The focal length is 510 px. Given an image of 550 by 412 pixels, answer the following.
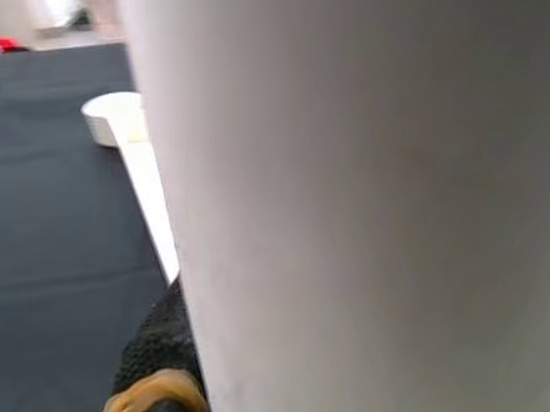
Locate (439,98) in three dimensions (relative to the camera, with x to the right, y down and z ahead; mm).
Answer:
(15, -10, 44)

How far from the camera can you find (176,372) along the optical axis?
6.9 centimetres

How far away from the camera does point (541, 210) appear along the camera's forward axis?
0.154 ft

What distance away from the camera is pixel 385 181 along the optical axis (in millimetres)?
48

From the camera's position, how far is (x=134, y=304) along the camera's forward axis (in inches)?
12.31

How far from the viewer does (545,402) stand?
0.057m

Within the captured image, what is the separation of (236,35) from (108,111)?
1.453 ft

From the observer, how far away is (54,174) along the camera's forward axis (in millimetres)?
448

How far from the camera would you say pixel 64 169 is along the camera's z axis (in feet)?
1.489

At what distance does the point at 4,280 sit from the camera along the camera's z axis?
0.341 metres

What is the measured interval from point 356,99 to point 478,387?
3.5cm

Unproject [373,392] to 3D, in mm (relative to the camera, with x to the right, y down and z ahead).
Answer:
(11, 21, 57)

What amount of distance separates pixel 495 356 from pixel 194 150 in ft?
0.129

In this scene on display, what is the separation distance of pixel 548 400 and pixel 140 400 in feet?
0.167
